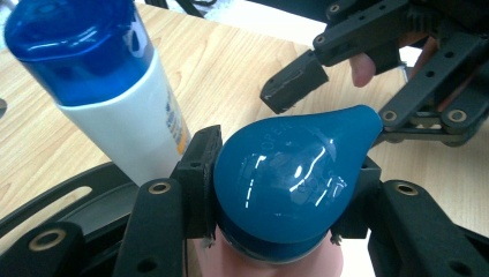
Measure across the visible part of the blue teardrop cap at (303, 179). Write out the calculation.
True span ≈ 4.2 cm
Edge pixels: (216, 191), (359, 172)
Span in pixels = sqrt((359 - 216)^2 + (191 - 172)^2) = 144 px
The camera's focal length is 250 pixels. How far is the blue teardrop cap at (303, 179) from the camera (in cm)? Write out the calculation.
Distance from the camera = focal length * true span / span in pixels = 250 * 4.2 / 144 = 7.3 cm
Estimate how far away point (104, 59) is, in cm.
7.2
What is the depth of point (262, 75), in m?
0.287
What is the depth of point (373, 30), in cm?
13.6
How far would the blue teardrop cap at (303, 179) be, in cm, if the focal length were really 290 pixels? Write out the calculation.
Distance from the camera = focal length * true span / span in pixels = 290 * 4.2 / 144 = 8.5 cm
